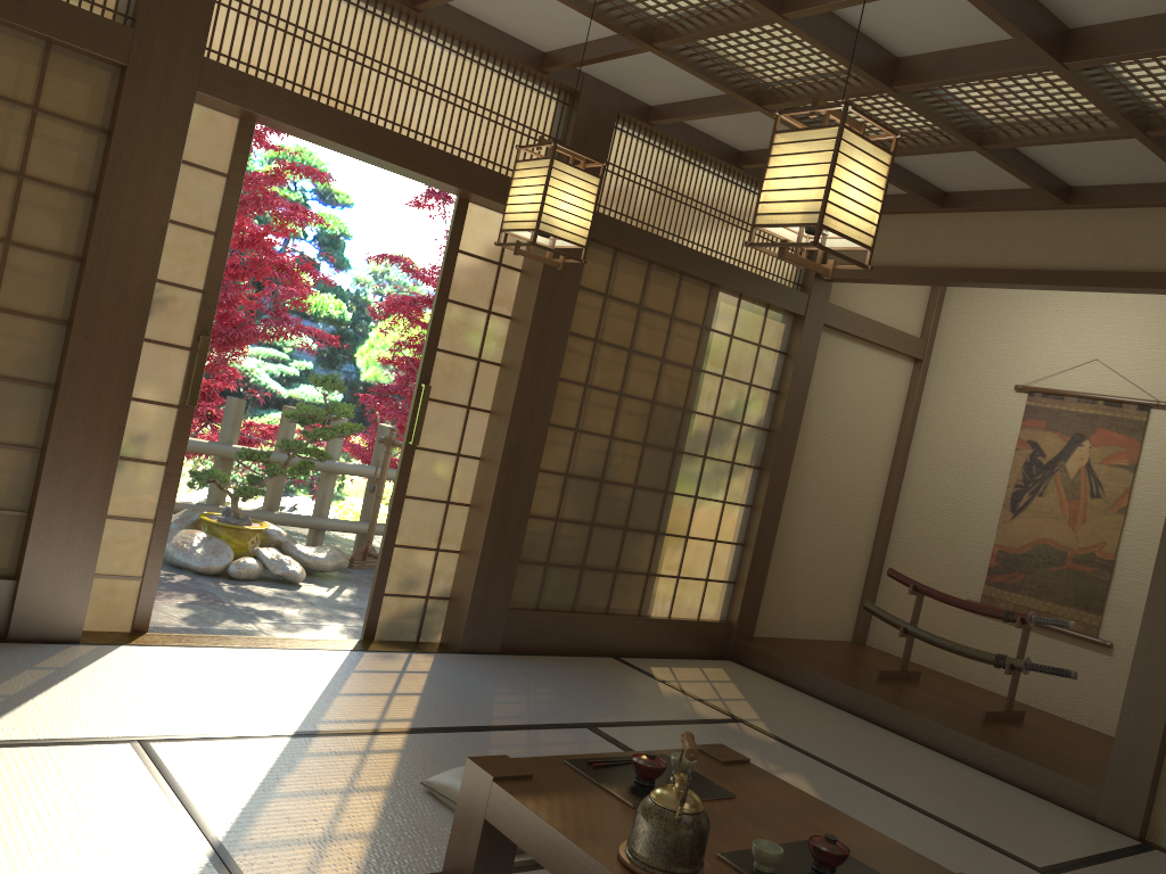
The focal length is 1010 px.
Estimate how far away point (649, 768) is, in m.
2.744
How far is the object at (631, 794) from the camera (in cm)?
283.7
